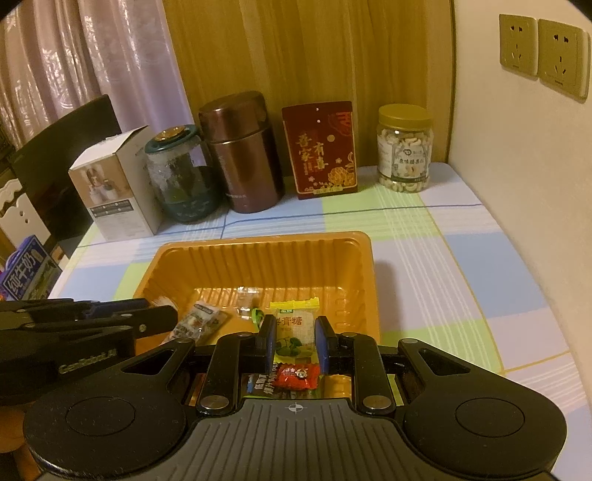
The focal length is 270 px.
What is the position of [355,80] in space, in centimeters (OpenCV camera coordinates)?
(10.3, -30.7, 40.7)

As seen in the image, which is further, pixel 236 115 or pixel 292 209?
pixel 292 209

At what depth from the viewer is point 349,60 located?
0.382m

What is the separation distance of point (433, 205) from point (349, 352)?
40.7 centimetres

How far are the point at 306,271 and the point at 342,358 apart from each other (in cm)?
24.0

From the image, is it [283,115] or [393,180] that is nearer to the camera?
[283,115]

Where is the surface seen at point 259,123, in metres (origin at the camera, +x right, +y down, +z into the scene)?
(-0.056, -0.203, 0.390)

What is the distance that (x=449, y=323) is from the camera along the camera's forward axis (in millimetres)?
271

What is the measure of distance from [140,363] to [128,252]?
1.535ft

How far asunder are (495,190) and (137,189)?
0.613 m

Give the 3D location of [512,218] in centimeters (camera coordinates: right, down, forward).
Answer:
(33.5, -5.8, 33.0)

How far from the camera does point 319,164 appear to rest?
42.8cm

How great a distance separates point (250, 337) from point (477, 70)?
515 millimetres

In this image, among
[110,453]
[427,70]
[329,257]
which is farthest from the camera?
[427,70]

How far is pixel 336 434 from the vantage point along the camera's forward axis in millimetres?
47

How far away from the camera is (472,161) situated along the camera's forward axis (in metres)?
0.420

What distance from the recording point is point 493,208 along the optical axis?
37.8cm

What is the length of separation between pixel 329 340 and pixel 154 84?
147.0 cm

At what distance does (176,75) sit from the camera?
1.046 m

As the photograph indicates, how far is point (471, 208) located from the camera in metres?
0.400

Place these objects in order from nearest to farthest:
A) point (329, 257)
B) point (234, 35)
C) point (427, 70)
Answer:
point (329, 257)
point (234, 35)
point (427, 70)

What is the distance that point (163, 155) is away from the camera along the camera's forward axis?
15.21 inches
